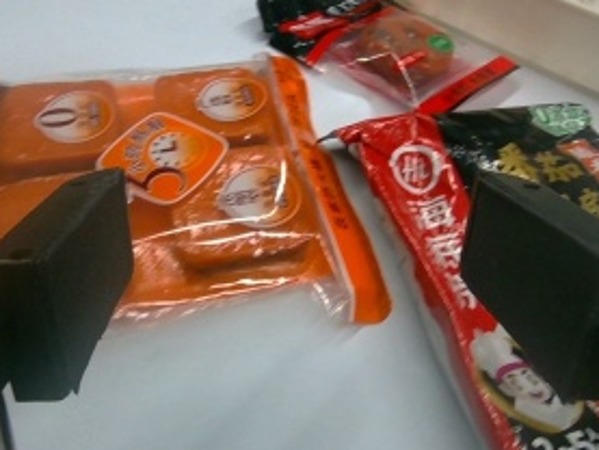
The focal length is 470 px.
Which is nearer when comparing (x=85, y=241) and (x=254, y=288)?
(x=85, y=241)

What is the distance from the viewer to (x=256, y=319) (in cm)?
20.0

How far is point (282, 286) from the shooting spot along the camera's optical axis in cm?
20.5

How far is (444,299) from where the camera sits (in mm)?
193

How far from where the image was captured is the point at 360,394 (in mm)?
188

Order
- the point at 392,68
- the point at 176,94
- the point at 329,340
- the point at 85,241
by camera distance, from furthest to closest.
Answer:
1. the point at 392,68
2. the point at 176,94
3. the point at 329,340
4. the point at 85,241

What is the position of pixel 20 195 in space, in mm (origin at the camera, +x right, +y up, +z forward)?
(-125, 13, 201)

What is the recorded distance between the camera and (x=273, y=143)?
0.774 ft

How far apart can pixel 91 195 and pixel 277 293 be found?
130 mm

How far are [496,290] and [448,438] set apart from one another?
112mm

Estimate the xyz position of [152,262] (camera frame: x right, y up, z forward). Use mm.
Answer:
(-61, -16, 192)

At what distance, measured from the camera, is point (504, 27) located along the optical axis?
1.086ft

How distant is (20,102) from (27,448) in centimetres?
16.7

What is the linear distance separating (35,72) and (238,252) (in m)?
0.187

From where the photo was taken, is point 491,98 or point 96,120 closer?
point 96,120

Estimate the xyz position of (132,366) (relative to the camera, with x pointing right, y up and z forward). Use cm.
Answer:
(-6.5, -5.6, 18.0)

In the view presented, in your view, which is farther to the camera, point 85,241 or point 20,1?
point 20,1

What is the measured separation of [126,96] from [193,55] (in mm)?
78

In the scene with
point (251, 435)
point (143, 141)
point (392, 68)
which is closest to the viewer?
point (251, 435)

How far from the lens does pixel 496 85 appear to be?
325mm

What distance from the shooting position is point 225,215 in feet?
0.665

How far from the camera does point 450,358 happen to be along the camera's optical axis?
0.188 metres

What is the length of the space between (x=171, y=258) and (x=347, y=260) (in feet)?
0.252
